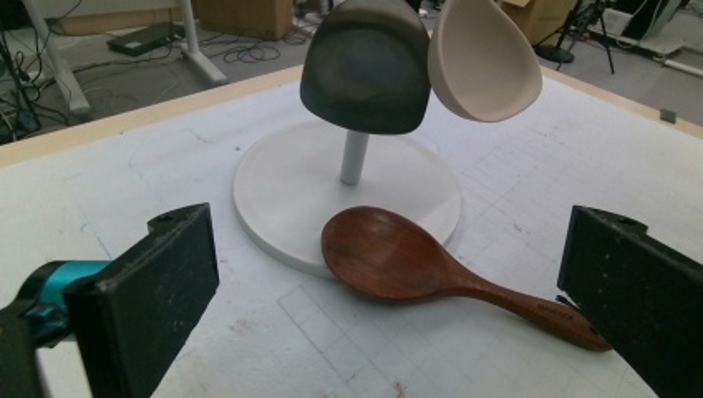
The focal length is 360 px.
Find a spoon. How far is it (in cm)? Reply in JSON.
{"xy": [383, 256], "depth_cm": 26.3}
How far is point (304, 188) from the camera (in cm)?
32.2
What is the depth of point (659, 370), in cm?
6.3
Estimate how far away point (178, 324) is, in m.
0.073
